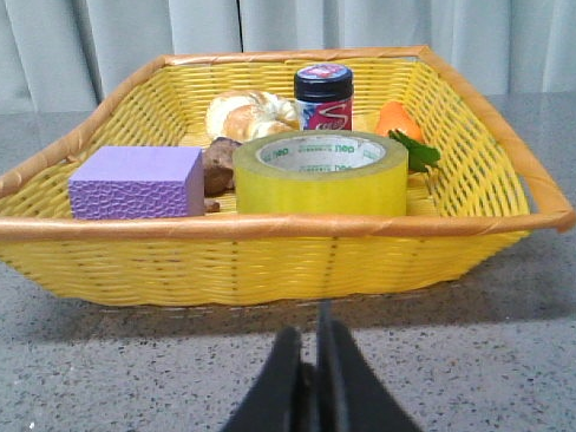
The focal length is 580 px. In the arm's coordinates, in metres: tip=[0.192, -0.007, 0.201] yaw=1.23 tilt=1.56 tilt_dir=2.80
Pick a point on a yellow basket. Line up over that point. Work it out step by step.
Yellow basket: at (261, 253)
Spot straight below the gripper: below the picture
Gap right in the picture ≈ -0.027 m
Gap up in the picture ≈ 0.145 m
Picture right, in the arm's axes = (cos(yaw), sin(yaw)) = (cos(1.23), sin(1.23)) = (0.334, 0.942)
Picture up, in the arm's axes = (-sin(yaw), cos(yaw)) = (-0.942, 0.334)
Move = gap right × picture right + gap up × picture up = -0.027 × (0.334, 0.942) + 0.145 × (-0.942, 0.334) = (-0.146, 0.023) m
Target = tip + move = (0.192, -0.007) + (-0.146, 0.023) = (0.046, 0.016) m
Distance to move = √((-0.146)² + 0.023²) = 0.148 m
Already lined up (within 0.02 m)? 0.148 ≥ 0.02, so no
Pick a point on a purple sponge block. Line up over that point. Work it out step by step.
Purple sponge block: at (136, 183)
Spot straight below the gripper: below the picture
Gap right in the picture ≈ -0.091 m
Gap up in the picture ≈ 0.186 m
Picture right, in the arm's axes = (cos(yaw), sin(yaw)) = (cos(1.23), sin(1.23)) = (0.334, 0.942)
Picture up, in the arm's axes = (-sin(yaw), cos(yaw)) = (-0.942, 0.334)
Move = gap right × picture right + gap up × picture up = -0.091 × (0.334, 0.942) + 0.186 × (-0.942, 0.334) = (-0.206, -0.024) m
Target = tip + move = (0.192, -0.007) + (-0.206, -0.024) = (-0.014, -0.031) m
Distance to move = √((-0.206)² + (-0.024)²) = 0.207 m
Already lined up (within 0.02 m)? 0.207 ≥ 0.02, so no
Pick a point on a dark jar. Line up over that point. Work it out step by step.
Dark jar: at (321, 98)
Spot straight below the gripper: below the picture
Gap right in the picture ≈ 0.008 m
Gap up in the picture ≈ 0.354 m
Picture right, in the arm's axes = (cos(yaw), sin(yaw)) = (cos(1.23), sin(1.23)) = (0.334, 0.942)
Picture up, in the arm's axes = (-sin(yaw), cos(yaw)) = (-0.942, 0.334)
Move = gap right × picture right + gap up × picture up = 0.008 × (0.334, 0.942) + 0.354 × (-0.942, 0.334) = (-0.331, 0.126) m
Target = tip + move = (0.192, -0.007) + (-0.331, 0.126) = (-0.139, 0.119) m
Distance to move = √((-0.331)² + 0.126²) = 0.354 m
Already lined up (within 0.02 m)? 0.354 ≥ 0.02, so no
